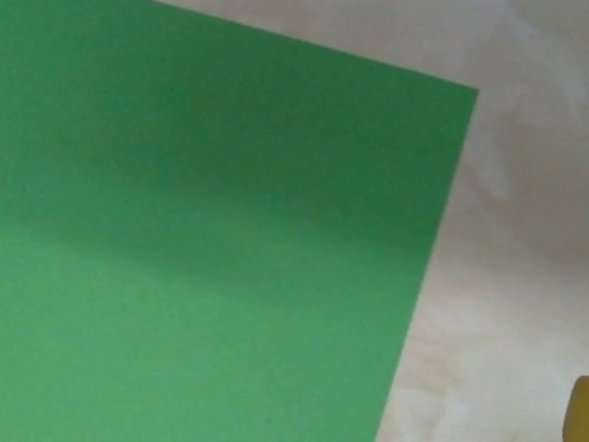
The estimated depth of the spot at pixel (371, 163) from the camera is 0.141 m.
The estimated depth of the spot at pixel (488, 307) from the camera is 0.145 m.
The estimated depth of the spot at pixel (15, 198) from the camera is 0.142 m.
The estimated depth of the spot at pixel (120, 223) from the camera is 0.143 m.
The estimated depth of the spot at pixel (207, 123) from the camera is 0.140 m.
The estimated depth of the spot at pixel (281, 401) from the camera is 0.148 m.
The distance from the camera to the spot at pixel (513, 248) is 0.143 m.
